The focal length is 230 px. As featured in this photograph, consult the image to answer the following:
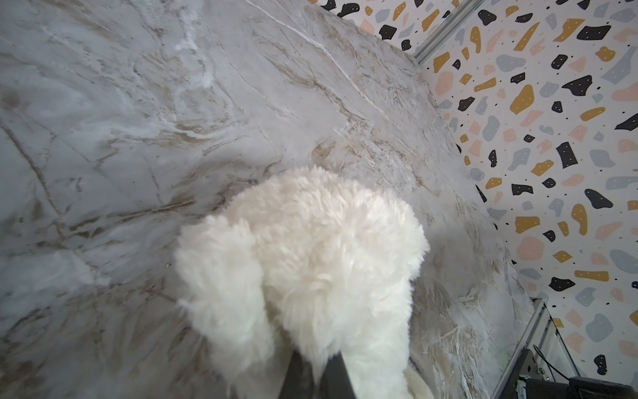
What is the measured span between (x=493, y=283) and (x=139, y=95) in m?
0.63

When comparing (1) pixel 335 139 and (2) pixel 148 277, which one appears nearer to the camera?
(2) pixel 148 277

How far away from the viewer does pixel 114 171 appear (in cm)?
17.4

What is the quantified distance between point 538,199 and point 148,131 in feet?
2.63

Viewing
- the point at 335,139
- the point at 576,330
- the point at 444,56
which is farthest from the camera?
the point at 444,56

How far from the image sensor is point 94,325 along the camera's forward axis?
13.7 cm

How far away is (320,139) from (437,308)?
28.9 cm

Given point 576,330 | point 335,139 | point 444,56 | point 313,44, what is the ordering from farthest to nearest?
point 444,56, point 576,330, point 313,44, point 335,139

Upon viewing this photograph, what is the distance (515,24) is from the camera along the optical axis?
0.59 meters

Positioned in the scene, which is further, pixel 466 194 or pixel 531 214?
pixel 531 214

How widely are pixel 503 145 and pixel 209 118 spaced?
72.6cm

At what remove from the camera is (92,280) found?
14.4cm

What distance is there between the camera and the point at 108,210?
0.16 metres

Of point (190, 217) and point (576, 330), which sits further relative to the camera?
point (576, 330)

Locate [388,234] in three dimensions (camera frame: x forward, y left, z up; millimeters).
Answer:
(104, -32, -16)

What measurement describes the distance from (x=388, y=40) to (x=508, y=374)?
0.77 meters

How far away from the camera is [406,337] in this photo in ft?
0.33

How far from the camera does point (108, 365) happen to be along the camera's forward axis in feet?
0.44

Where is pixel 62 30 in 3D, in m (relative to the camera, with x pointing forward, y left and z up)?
(0.192, 0.214, 0.132)

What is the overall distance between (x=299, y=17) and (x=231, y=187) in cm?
35.0

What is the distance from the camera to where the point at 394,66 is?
1.922ft

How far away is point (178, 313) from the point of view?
16.3 cm

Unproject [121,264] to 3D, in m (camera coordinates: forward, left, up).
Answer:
(0.155, 0.140, -0.043)
